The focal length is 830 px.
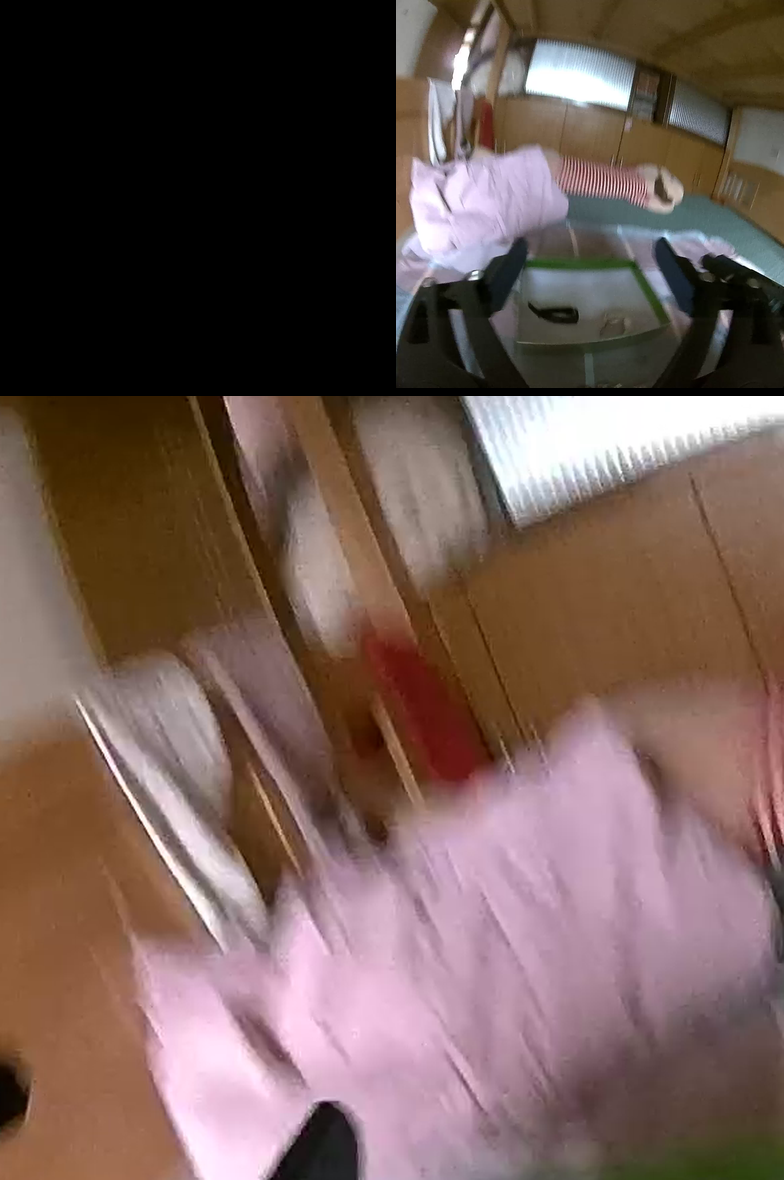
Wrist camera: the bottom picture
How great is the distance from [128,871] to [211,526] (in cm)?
215.3

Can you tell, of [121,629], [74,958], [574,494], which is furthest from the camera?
[121,629]

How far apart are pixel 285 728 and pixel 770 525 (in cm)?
67.8

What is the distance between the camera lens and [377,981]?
667mm

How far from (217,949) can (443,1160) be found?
333mm

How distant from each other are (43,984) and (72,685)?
1.644 metres

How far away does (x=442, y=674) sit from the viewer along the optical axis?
1.263m

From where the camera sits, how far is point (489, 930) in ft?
2.157

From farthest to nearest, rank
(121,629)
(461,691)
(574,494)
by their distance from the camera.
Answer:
(121,629) > (461,691) > (574,494)

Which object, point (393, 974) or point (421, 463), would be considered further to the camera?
point (421, 463)

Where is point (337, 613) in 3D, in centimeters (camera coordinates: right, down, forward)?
(-9.9, -28.2, 132.9)

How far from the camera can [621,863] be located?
2.149 ft

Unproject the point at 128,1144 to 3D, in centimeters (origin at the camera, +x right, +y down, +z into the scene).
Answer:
(-25.9, 30.6, 67.8)

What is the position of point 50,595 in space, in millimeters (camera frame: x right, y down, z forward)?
(-994, -548, 2158)

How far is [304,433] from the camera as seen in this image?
1.237 m

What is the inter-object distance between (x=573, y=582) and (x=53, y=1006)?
88.4cm

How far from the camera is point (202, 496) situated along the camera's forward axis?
105.30 inches

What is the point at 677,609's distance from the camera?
1.089m

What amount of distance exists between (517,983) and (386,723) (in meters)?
0.614

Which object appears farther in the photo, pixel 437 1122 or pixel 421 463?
pixel 421 463

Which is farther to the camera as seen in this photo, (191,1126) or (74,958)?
(74,958)

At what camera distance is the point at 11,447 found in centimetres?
210.7

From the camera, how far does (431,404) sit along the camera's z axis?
1.262 metres
